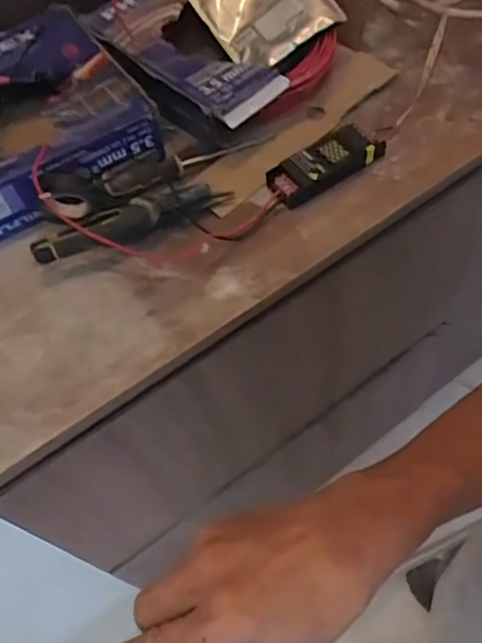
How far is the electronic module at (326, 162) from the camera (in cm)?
70.6
